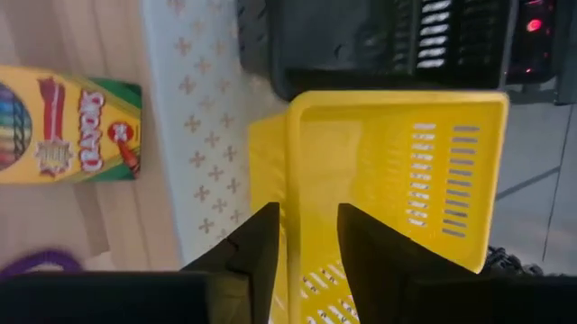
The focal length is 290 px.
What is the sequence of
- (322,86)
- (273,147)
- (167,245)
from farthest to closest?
(167,245)
(322,86)
(273,147)

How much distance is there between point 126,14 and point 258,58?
161 mm

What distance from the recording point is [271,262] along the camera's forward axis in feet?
0.266

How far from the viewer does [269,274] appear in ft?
0.254

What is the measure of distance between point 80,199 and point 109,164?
47 mm

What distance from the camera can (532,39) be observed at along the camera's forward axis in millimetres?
1732

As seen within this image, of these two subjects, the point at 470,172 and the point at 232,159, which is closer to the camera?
the point at 232,159

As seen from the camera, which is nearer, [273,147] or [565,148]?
[273,147]

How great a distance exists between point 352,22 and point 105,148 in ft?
0.592

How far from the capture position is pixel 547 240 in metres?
3.624

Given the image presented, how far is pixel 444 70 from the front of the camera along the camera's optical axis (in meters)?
0.185

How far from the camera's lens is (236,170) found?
13.7 centimetres

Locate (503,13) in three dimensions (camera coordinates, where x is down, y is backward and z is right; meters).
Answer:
(-0.083, -0.160, 0.121)

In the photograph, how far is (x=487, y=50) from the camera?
0.168 meters

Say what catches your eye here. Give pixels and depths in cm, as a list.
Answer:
- crayon box (68,127): 18.6 cm

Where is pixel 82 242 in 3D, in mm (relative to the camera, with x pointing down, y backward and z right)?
(62, -227, -160)

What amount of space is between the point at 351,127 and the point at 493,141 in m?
0.079

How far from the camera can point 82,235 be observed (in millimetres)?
226
